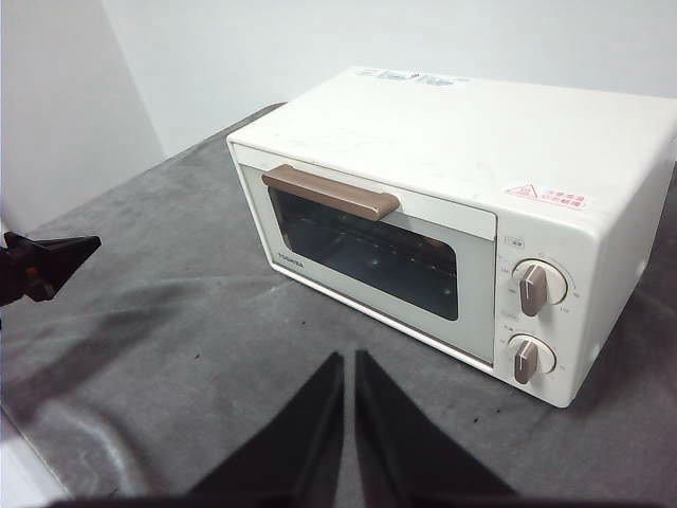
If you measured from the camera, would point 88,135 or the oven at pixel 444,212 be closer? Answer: oven at pixel 444,212
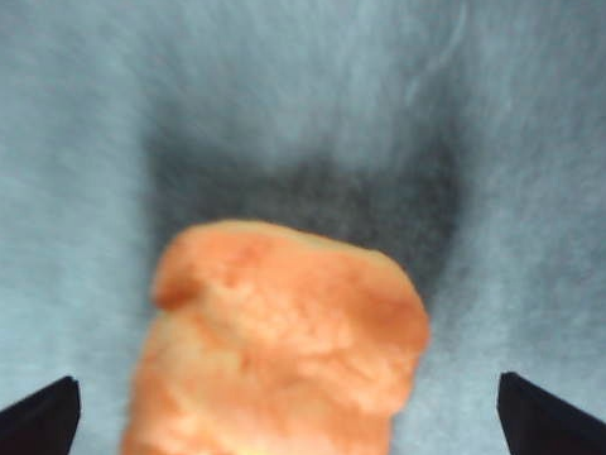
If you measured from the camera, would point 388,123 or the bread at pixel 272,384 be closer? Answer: bread at pixel 272,384
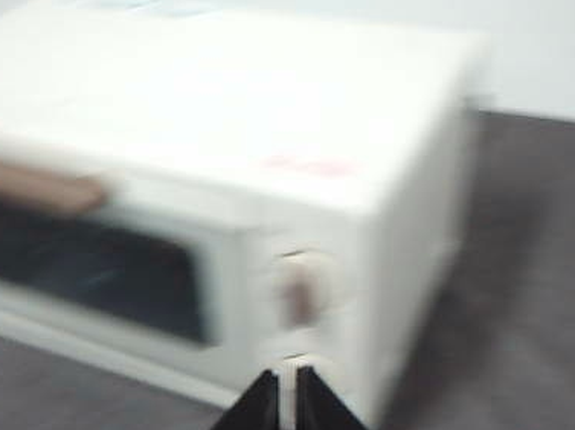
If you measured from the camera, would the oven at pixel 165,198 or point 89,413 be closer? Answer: oven at pixel 165,198
